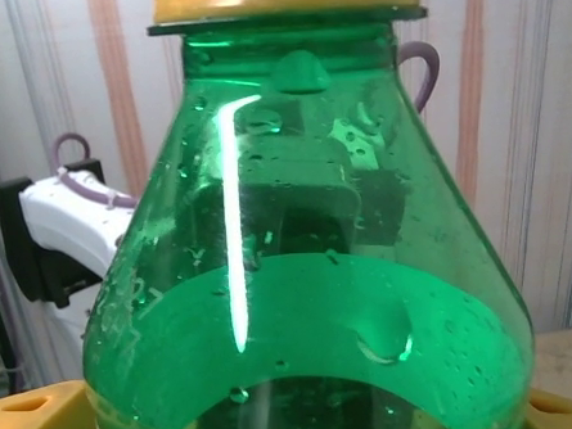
Question: Depth check: which is nearer the camera, the point at (388, 243) or the point at (508, 269)?
Answer: Of the point at (388, 243) and the point at (508, 269), the one in front from the camera's view is the point at (388, 243).

Question: closer to camera: the point at (199, 199) or the point at (501, 202)?
Answer: In the depth comparison of the point at (199, 199) and the point at (501, 202), the closer one is the point at (199, 199).

Question: What's the depth to the point at (571, 409)? [centimetres]
Answer: From the viewpoint of this photo, the point at (571, 409) is 7.9cm away.

Question: Between the point at (501, 202) and the point at (388, 243), how far is it? [centimetres]
Answer: As the crow flies, the point at (388, 243) to the point at (501, 202) is 87.5cm.

Question: What's the straight distance from the point at (199, 199) over to the point at (338, 181)? [centimetres]
Answer: The real-world distance between the point at (199, 199) and the point at (338, 181) is approximately 1.8cm.

